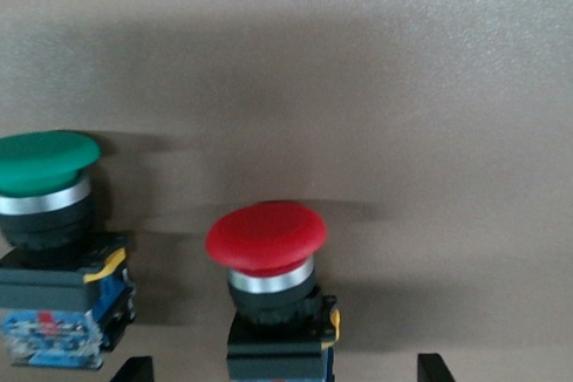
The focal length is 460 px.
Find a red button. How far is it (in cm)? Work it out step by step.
Position in the image: (264, 238)
Opposite edges: (211, 256), (323, 222)
Size in pixels = sqrt((323 - 211)^2 + (256 - 222)^2) = 117 px
True size: about 3.8 cm
Distance = focal length * true size / size in pixels = 460 * 3.8 / 117 = 14.9 cm
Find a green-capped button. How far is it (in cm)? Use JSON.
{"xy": [29, 164], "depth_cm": 13.4}
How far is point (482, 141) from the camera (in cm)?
14.9
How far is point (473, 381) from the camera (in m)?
0.182
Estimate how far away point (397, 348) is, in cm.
17.9
